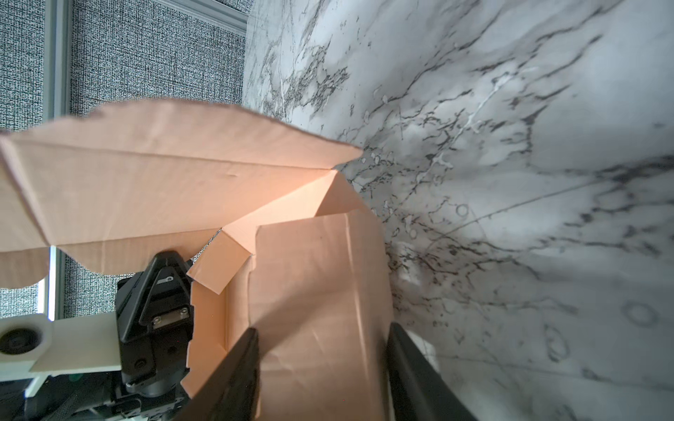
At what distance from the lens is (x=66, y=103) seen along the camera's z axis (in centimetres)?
55.2

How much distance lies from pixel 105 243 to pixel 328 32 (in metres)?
0.24

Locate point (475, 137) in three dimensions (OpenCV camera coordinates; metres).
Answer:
(0.064, -0.027, 0.103)

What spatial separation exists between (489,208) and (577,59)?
0.169ft

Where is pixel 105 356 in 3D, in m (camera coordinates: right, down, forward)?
(-0.177, 0.113, 0.187)

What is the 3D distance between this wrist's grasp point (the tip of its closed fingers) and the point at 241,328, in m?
0.14

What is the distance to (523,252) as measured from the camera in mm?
86

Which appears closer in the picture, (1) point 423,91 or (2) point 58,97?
(1) point 423,91

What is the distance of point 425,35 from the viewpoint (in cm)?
12.8

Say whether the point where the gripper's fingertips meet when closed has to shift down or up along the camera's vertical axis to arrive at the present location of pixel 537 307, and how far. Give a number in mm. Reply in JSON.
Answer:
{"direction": "up", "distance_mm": 17}

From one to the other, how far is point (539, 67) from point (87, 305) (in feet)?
2.90

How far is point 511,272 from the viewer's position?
89 millimetres

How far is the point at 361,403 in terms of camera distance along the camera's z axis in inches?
3.02

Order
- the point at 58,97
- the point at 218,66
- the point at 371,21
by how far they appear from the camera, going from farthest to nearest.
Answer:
the point at 218,66
the point at 58,97
the point at 371,21

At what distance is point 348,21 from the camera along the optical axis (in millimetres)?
199

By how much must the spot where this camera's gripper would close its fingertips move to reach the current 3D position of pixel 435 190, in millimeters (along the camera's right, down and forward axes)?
(53, -57, 24)

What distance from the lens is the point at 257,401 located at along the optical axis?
0.278 ft

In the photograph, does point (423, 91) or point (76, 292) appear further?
point (76, 292)

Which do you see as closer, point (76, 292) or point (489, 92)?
point (489, 92)

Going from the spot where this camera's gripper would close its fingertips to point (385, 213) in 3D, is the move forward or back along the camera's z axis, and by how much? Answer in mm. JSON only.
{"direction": "forward", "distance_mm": 54}

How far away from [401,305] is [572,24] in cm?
12.9

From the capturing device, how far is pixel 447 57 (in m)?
0.12

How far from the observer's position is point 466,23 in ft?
0.35

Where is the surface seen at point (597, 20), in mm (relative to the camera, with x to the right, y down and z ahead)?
(83, -52, 72)

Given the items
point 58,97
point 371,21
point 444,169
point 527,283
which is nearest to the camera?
point 527,283
